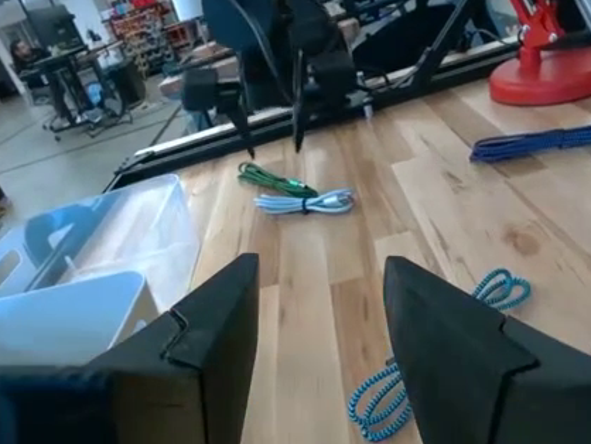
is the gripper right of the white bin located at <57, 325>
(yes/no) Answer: Yes.
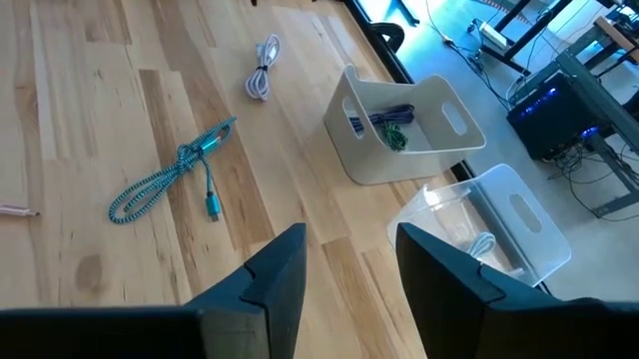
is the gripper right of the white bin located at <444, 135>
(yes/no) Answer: No.
